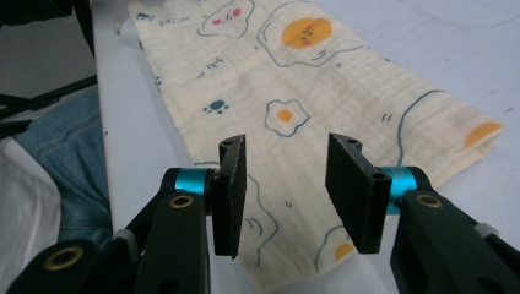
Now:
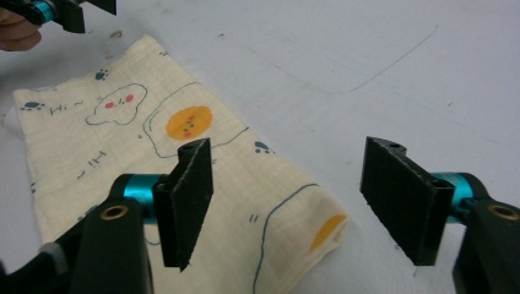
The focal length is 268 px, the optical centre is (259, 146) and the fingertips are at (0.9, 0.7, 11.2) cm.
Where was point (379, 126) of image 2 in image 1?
out of view
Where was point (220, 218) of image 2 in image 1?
[348, 119]
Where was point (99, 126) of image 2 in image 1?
[212, 37]
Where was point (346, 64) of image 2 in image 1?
[484, 1]
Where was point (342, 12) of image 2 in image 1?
out of view
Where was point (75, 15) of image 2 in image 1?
out of view
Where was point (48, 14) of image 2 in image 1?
out of view
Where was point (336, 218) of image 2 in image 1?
[490, 124]
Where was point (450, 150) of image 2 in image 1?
out of view
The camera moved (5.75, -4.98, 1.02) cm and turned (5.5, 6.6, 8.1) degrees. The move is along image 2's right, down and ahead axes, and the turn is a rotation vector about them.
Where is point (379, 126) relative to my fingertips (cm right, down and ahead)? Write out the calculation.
In image 1: out of view, so can't triangulate
Estimated depth ≈ 17.8 cm
Right of the camera = (x − centre x) × depth / focal length = (379 − 259) × 17.8 / 268 = 8.0 cm
Down from the camera = (y − centre y) × depth / focal length = (126 − 146) × 17.8 / 268 = -1.3 cm
Offset = (right, down, depth) − fingertips = (8.0, -1.3, 17.8) − (0.9, 0.7, 11.2) = (7.1, -2.0, 6.6) cm
Would closing now pinch that exact spot? no
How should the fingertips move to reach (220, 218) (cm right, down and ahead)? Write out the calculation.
In image 1: (348, 119)
Lens distortion: small
Corrected for the turn = (348, 119) rotated by (-5.5, -6.6, -8.1) degrees = (312, 136)
Parallax in x = 312 − 220 = 92 px
Pixels from centre = 312 − 259 = 53 px
Depth = (focal length × move right − pixels from centre × move ahead) / parallax = (268 × 5.75 − 53 × 1.02) / 92 = (1541 − 54.06) / 92 = 1486.94 / 92 = 16.2 cm
Right of the camera = (x − centre x) × depth / focal length = (220 − 259) × 16.2 / 268 = -2.4 cm
Down from the camera = (y − centre y) × depth / focal length = (218 − 146) × 16.2 / 268 = 4.4 cm
Offset = (right, down, depth) − fingertips = (-2.4, 4.4, 16.2) − (0.9, 0.7, 11.2) = (-3.3, 3.7, 5.0) cm
Would closing now pinch that exact spot? no
